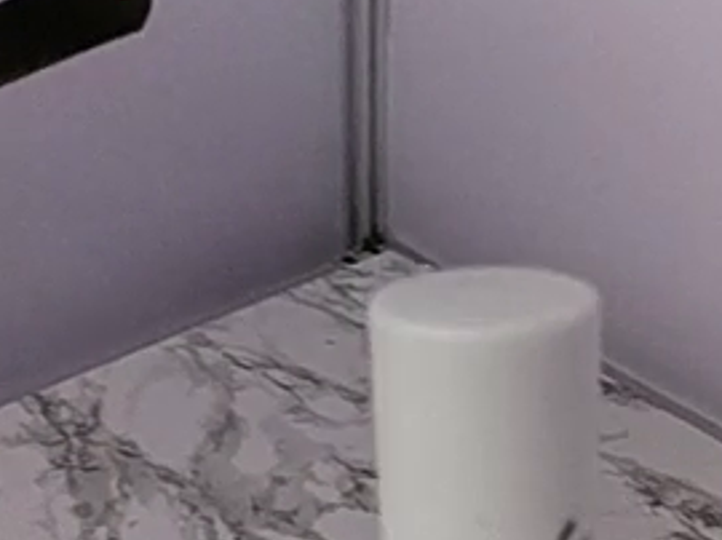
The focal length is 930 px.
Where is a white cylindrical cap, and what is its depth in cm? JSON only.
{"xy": [485, 356], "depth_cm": 5.7}
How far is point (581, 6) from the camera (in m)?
0.652
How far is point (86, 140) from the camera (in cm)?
66.9
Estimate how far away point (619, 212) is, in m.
0.683
